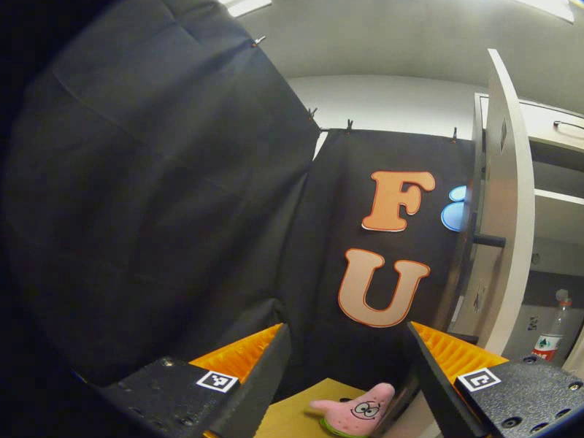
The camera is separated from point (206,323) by 24 inches.
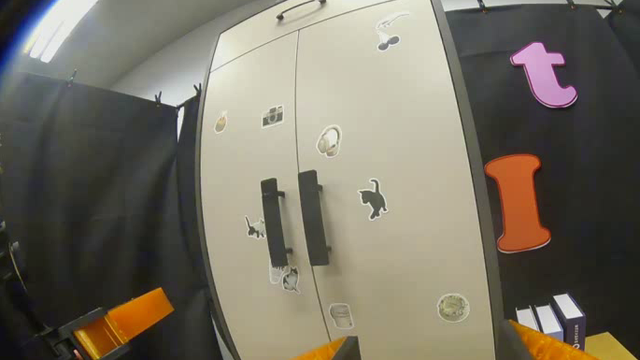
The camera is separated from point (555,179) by 25 inches.
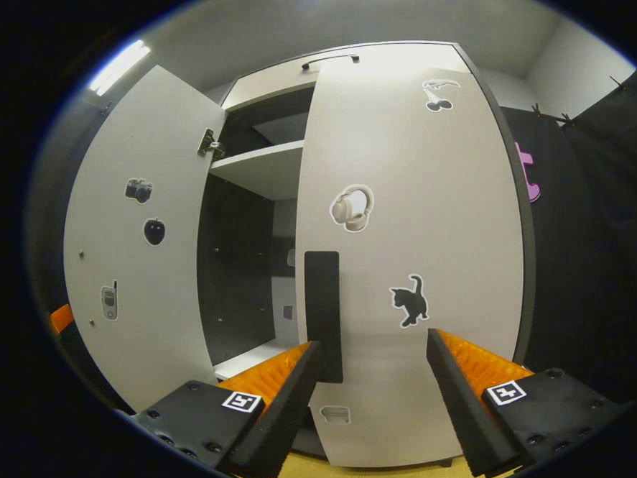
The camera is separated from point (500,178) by 7 inches.
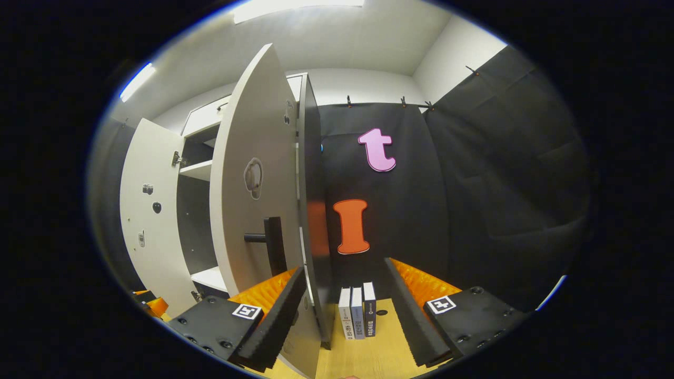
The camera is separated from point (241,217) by 6 inches.
